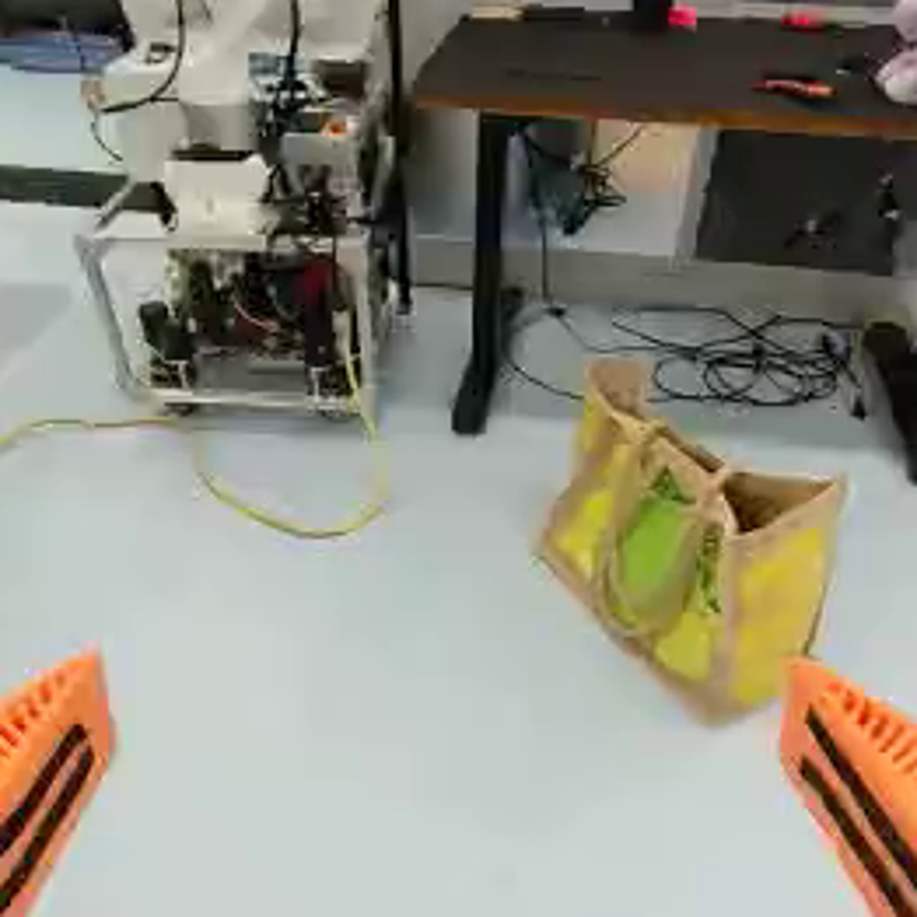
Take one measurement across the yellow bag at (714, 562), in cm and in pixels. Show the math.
True size ~ 42.8 cm
Opposite edges: (570, 483), (818, 620)
Size in pixels = sqrt((818 - 570)**2 + (620 - 483)**2) = 283 px
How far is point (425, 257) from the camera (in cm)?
213.8
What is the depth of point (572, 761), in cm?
113.7
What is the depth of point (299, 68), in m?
1.50
